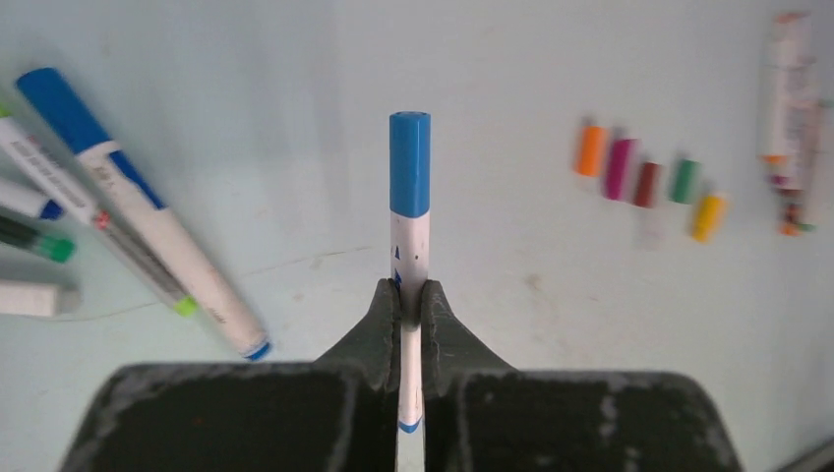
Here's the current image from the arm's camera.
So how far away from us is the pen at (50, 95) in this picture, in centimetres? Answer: 15.6 centimetres
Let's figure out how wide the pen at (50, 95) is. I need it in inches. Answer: 0.6 inches
